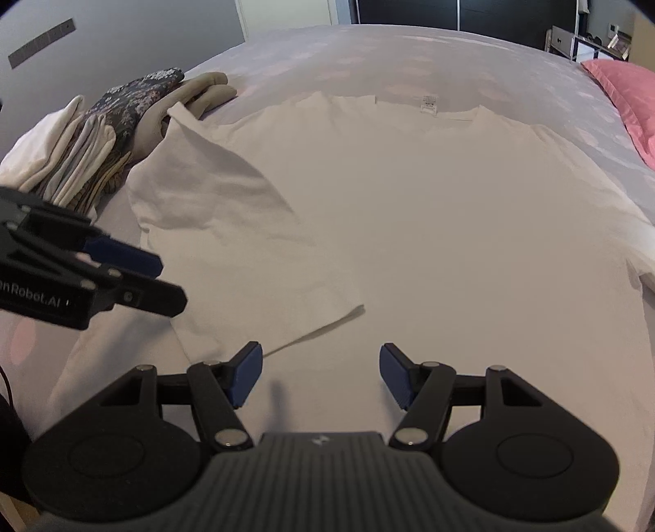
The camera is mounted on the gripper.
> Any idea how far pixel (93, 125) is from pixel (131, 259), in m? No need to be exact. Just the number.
0.35
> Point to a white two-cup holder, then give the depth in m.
not found
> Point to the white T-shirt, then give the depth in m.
(409, 229), 0.25 m
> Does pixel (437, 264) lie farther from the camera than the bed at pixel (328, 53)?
no
